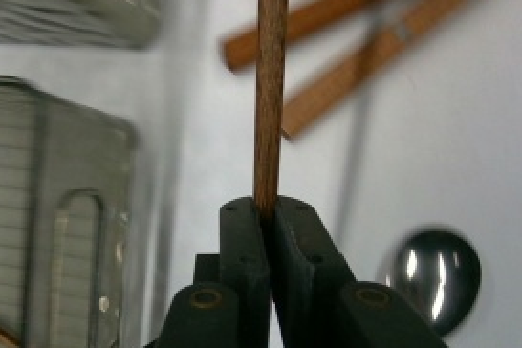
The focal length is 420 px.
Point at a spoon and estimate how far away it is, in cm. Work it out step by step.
Position in the image: (433, 268)
Edge pixels: (403, 242), (472, 306)
Size in the image = √((472 − 403)² + (306 − 242)²) = 94 px
True size ≈ 4.0 cm
Distance = focal length × true size / size in the image = 420 × 4.0 / 94 = 17.9 cm
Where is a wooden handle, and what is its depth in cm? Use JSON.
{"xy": [326, 90], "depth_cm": 17.3}
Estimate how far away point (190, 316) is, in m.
0.065
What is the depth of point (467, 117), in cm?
17.3
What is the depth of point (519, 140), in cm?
17.0
